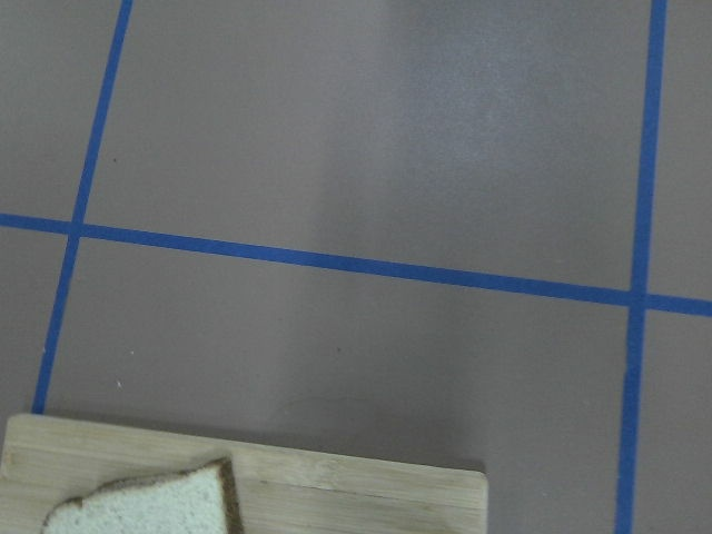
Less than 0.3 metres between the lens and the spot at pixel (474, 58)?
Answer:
No.
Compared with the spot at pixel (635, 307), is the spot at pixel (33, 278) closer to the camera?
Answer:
No.
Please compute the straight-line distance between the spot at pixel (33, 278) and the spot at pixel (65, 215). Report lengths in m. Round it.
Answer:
0.05
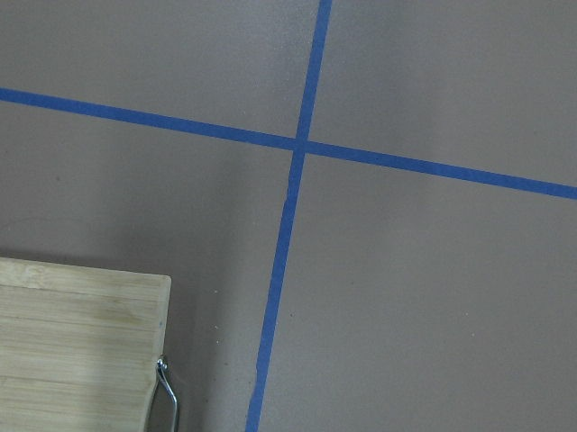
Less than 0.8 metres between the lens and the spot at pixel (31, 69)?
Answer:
Yes.
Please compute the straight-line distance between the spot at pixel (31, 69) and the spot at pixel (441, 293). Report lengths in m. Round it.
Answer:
0.39
